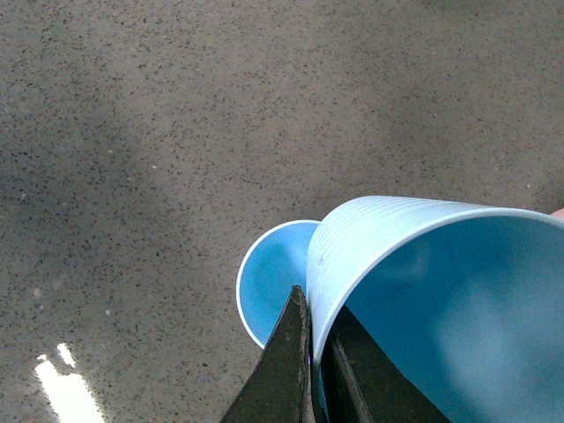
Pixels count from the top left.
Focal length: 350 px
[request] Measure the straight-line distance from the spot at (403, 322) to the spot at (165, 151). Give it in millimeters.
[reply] 202 millimeters
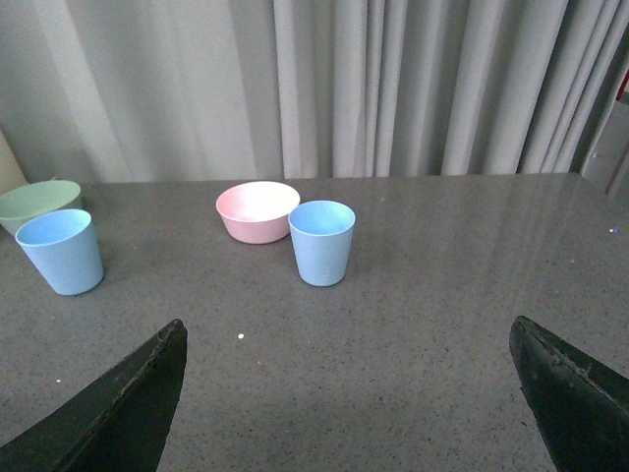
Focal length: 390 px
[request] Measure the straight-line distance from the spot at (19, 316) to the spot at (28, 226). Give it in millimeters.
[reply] 102 millimeters
